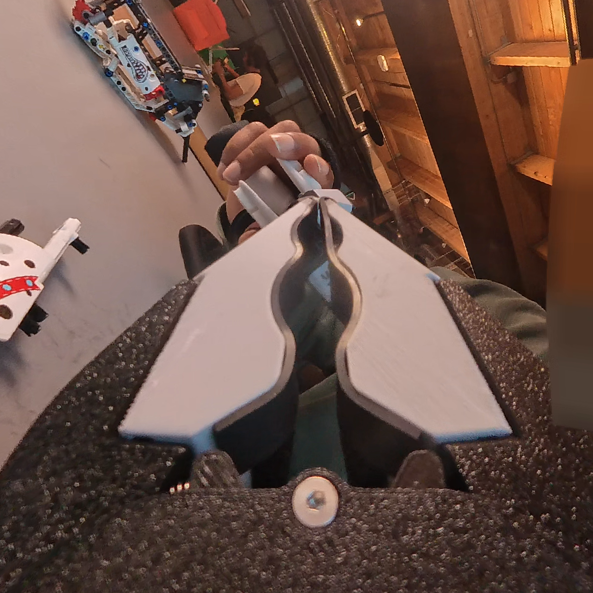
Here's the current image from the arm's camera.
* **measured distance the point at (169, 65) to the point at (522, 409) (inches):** 21.3
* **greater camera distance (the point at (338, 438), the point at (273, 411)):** point at (338, 438)
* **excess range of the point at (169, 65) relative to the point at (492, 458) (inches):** 16.2
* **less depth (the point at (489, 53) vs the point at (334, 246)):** point at (334, 246)
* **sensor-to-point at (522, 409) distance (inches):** 2.7
